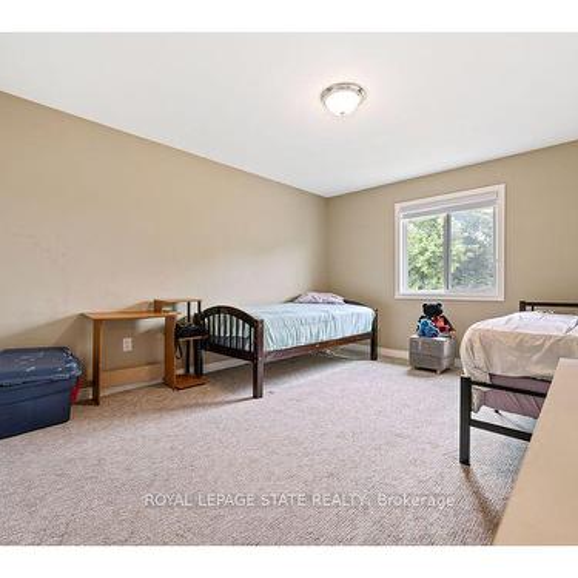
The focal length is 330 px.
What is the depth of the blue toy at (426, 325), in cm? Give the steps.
Edge pixels: (416, 331), (439, 331)
True size ≈ 25.6 cm
Size in pixels = 439 - 416 = 23 px
Distance from the camera = focal length * true size / size in pixels = 330 * 25.6 / 23 = 367.3 cm
